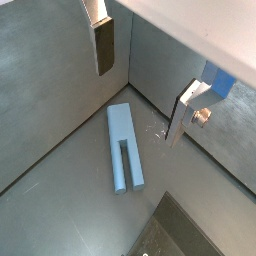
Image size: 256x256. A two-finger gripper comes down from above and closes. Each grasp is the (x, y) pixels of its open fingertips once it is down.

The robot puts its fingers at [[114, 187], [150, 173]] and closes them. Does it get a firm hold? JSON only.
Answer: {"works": false, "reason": "off_balance"}

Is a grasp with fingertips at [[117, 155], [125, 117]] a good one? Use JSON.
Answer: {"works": false, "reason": "too_narrow"}

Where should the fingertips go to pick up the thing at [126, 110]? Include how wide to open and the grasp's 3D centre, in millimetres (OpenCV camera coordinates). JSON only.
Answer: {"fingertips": [[105, 149], [140, 142]], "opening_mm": 74, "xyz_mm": [-4, 26, 327]}

